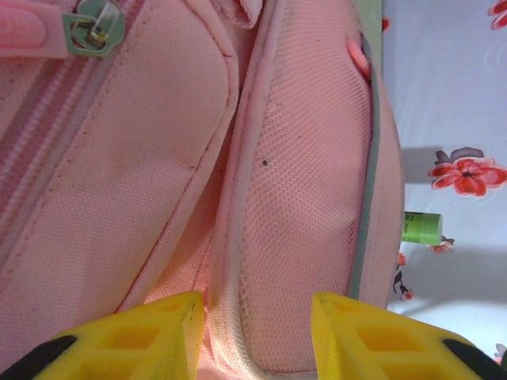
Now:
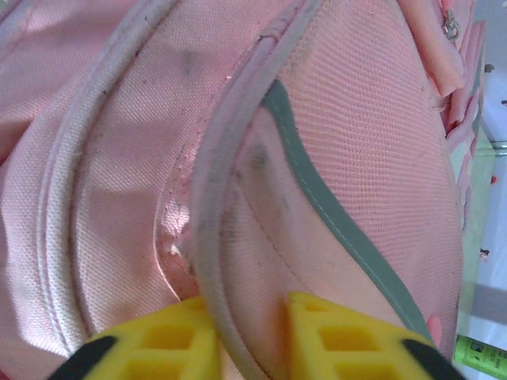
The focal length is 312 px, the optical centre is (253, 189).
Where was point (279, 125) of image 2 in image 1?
moved
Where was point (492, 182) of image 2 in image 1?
[385, 28]
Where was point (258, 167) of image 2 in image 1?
moved
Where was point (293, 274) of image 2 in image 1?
moved
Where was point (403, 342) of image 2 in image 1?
on the gripper
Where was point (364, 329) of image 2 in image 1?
on the gripper
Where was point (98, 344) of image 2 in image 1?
on the gripper
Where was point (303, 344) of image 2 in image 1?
on the gripper
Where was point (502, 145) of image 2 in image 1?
out of view
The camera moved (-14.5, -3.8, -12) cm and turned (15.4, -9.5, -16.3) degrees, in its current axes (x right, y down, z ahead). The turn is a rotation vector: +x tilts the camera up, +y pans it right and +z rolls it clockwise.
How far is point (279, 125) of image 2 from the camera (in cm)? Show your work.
Same point in image 1: it moved, so can't triangulate
Estimated depth ≈ 8.8 cm
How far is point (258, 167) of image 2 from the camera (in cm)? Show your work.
Same point in image 1: it moved, so can't triangulate
Estimated depth ≈ 8.3 cm
